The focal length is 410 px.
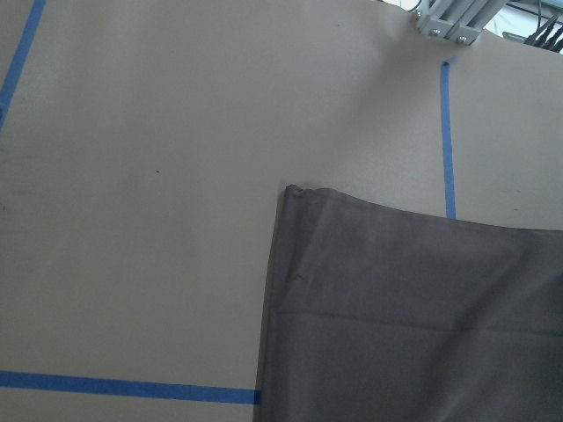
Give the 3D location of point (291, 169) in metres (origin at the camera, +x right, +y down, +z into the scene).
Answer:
(0.009, -0.040, 0.367)

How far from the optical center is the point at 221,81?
0.379 meters

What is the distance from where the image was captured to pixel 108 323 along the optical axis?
297mm

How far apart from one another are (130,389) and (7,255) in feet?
0.434

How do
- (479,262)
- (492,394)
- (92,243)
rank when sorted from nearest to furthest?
(92,243) < (492,394) < (479,262)

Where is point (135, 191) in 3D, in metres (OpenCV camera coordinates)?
(-0.119, -0.018, 0.330)

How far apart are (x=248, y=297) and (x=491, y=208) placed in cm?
25.3

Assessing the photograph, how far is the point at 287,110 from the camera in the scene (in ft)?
1.262

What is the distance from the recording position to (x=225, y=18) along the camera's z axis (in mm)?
401

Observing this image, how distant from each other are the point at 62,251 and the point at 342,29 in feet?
1.117

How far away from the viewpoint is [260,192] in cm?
35.4

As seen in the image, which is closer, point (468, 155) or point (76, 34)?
point (76, 34)

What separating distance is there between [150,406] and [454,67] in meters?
0.437

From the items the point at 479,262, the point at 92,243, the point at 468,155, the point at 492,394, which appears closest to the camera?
the point at 92,243

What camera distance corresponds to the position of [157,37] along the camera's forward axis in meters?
0.378

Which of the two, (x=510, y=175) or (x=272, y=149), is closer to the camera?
(x=272, y=149)

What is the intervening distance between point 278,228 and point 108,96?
184 mm

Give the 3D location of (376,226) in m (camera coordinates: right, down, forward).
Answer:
(0.084, 0.012, 0.365)

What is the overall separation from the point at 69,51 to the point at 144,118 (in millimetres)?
89

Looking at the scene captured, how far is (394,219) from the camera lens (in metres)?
0.372

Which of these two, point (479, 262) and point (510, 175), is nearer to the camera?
point (479, 262)

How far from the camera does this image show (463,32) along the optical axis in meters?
0.435

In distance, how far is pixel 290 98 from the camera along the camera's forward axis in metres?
0.389
